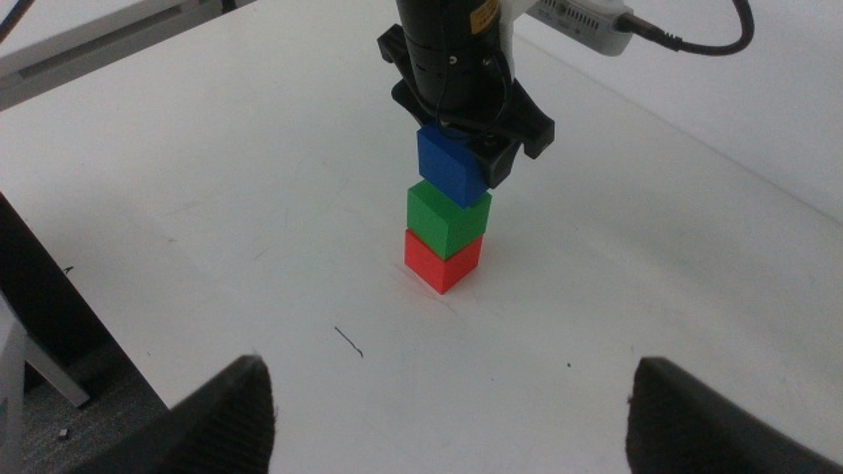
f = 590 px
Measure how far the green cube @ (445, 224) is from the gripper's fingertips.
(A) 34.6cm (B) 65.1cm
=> A
